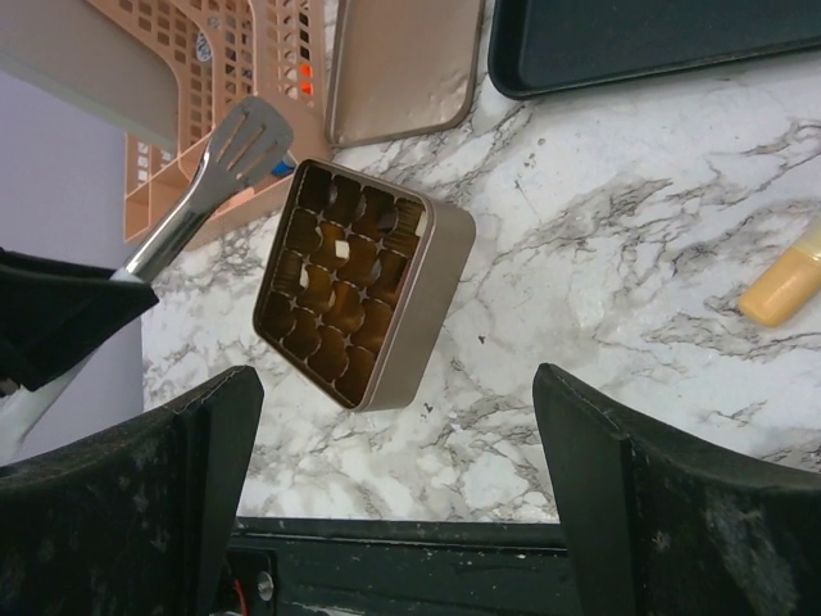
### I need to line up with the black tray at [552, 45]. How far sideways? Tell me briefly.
Should be 4.4 inches right.

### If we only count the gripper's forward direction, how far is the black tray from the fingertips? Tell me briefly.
Estimated 12.3 inches.

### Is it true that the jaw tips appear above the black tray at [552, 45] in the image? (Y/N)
N.

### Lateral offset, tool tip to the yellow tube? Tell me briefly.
7.9 inches right.

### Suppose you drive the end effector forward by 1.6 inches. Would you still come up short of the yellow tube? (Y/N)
Y

